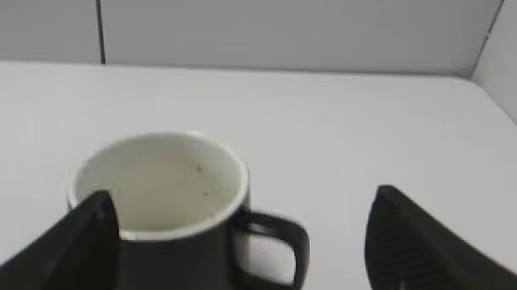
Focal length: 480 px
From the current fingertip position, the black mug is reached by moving 0.03 metres left, 0.05 metres down and 0.05 metres forward.
